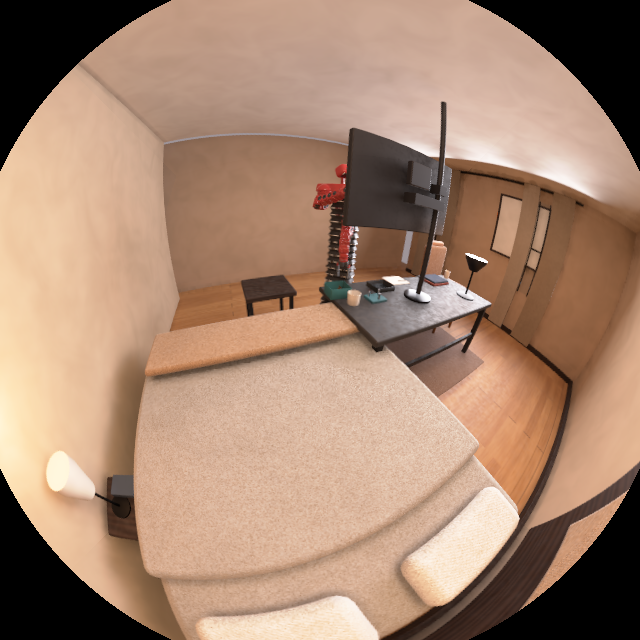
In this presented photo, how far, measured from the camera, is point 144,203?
5.098 feet

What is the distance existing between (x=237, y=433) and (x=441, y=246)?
3146 millimetres

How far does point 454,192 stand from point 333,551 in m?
4.964

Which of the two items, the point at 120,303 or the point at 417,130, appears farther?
the point at 417,130

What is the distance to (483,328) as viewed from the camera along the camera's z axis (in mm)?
2886

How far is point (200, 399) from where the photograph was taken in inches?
36.13

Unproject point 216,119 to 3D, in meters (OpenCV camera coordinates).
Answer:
(-1.245, -2.411, 1.516)

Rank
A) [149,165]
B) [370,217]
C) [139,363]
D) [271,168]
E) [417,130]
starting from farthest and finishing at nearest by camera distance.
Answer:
[271,168], [417,130], [149,165], [139,363], [370,217]

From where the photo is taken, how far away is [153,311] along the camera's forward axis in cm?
188.2

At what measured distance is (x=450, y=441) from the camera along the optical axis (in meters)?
0.770

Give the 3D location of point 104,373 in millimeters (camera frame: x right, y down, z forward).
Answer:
(-1349, 335, 808)

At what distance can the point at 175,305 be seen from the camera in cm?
282.9

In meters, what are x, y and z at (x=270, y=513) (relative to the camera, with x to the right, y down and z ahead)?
(-0.176, 0.689, 0.520)

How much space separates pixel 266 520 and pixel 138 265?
7.559 ft

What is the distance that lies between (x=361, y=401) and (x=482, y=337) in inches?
113.16

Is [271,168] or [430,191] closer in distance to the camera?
[430,191]

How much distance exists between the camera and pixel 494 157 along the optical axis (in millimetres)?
1552

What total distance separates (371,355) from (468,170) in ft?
13.667

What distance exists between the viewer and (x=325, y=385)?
42.65 inches

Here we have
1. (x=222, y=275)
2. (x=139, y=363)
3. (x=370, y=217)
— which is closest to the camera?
(x=370, y=217)

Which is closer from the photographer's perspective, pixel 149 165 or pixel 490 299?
pixel 149 165

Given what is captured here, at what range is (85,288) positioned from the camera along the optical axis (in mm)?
699

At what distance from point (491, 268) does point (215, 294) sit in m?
4.964
